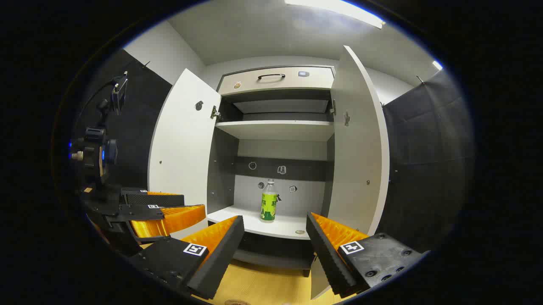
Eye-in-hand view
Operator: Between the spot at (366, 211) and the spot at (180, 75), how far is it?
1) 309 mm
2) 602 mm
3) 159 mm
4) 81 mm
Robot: 2)
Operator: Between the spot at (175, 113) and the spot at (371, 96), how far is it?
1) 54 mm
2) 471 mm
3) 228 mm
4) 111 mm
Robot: 2)
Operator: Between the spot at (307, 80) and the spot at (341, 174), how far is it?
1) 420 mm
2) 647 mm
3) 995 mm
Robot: 1)
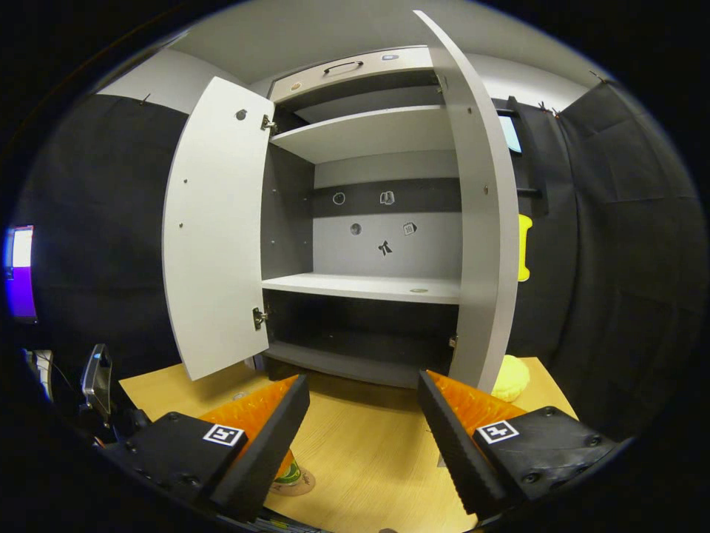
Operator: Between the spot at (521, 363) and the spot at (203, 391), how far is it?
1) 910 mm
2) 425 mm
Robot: 1)
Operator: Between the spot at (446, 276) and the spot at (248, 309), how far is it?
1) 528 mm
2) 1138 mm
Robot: 1)
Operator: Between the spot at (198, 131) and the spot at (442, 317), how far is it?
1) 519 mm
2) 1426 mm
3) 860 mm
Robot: 3)
